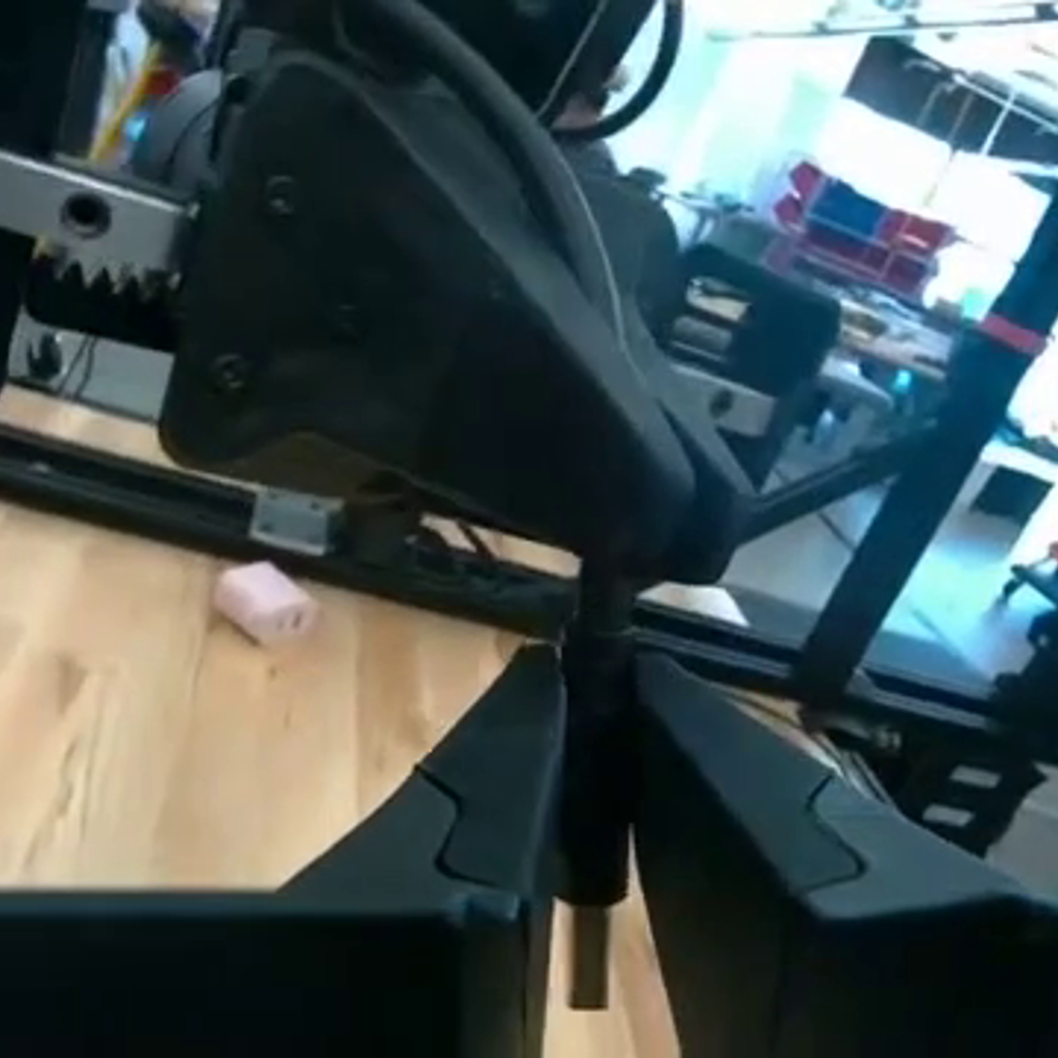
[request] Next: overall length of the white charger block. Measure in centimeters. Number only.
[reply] 5.6
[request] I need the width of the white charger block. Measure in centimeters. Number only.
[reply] 4.0
